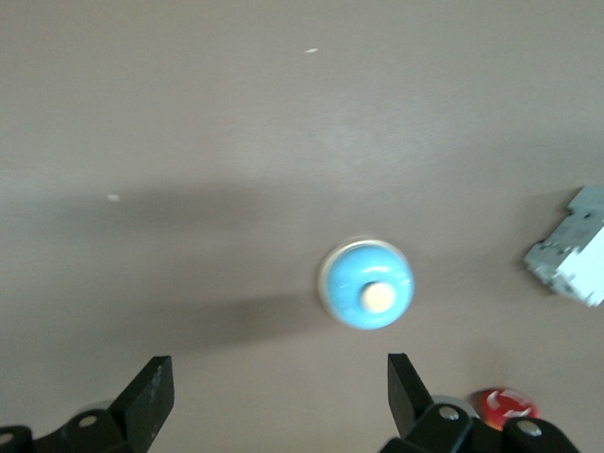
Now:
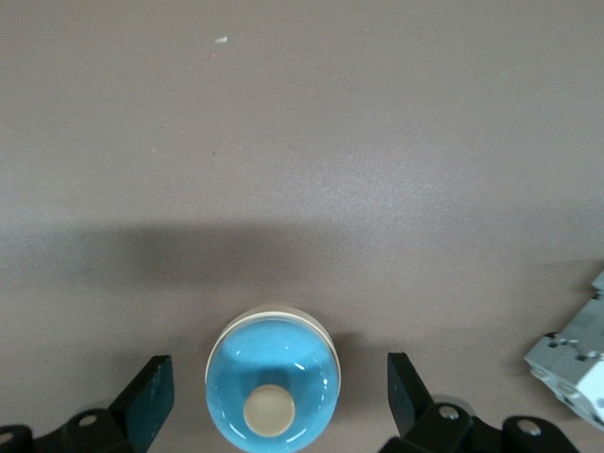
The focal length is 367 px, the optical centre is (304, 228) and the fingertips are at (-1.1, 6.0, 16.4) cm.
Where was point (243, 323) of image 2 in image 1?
[343, 251]
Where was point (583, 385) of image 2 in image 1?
[561, 267]
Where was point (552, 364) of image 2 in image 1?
[543, 258]
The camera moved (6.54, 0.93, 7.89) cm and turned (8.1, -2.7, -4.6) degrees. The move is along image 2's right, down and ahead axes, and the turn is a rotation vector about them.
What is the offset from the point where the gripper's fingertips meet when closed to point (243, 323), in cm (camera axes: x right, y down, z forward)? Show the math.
Same point in image 1: (343, 251)
Lens distortion: small
Corrected for the turn = (343, 251) rotated by (-8.1, 2.7, 4.6) degrees = (357, 308)
Parallax in x = 357 - 243 = 114 px
Pixels from centre = 357 - 304 = 53 px
Depth = (focal length * move right - pixels from centre * move ahead) / parallax = (367 * 6.54 - 53 * 7.89) / 114 = (2400.18 - 418.17) / 114 = 1982.01 / 114 = 17.4 cm
Right of the camera = (x - centre x) * depth / focal length = (243 - 304) * 17.4 / 367 = -2.9 cm
Down from the camera = (y - centre y) * depth / focal length = (323 - 228) * 17.4 / 367 = 4.5 cm
From the fingertips = (right, down, depth) - fingertips = (-2.9, 4.5, 17.4) - (-1.1, 6.0, 16.4) = (-1.8, -1.5, 1.0) cm
Would the fingertips close on that exact spot? maybe
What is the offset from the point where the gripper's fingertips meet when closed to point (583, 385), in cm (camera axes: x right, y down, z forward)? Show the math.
Same point in image 1: (561, 267)
Lens distortion: small
Corrected for the turn = (561, 267) rotated by (-8.1, 2.7, 4.6) degrees = (590, 346)
Parallax in y = 346 - 385 = -39 px
Pixels from centre = 346 - 228 = 118 px
Depth = (focal length * move down - pixels from centre * move ahead) / parallax = (367 * 0.93 - 118 * 7.89) / (-39) = (341.31 - 931.02) / (-39) = -589.71 / (-39) = 15.1 cm
Right of the camera ~ 11.7 cm
Down from the camera ~ 6.6 cm
From the fingertips = (right, down, depth) - fingertips = (11.7, 6.6, 15.1) - (-1.1, 6.0, 16.4) = (12.8, 0.6, -1.3) cm
Would the fingertips close on that exact spot? no
